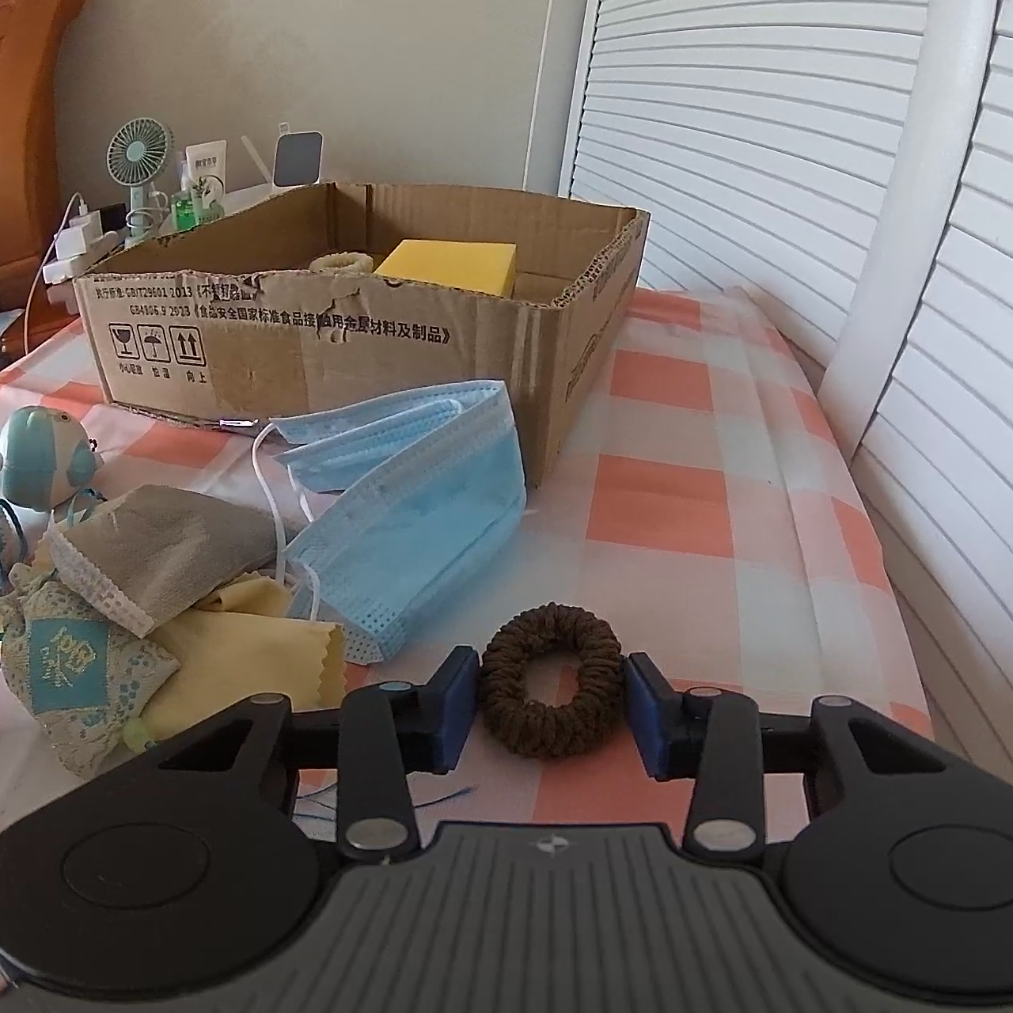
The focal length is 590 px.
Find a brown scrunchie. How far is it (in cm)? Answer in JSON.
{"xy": [530, 729], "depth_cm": 13.7}
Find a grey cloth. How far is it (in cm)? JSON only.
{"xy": [152, 550], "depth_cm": 14.6}
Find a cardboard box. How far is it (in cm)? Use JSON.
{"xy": [209, 325], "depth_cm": 20.6}
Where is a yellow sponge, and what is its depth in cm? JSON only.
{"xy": [460, 264], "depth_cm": 28.9}
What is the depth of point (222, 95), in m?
0.647
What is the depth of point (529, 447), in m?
0.213
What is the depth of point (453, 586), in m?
0.182
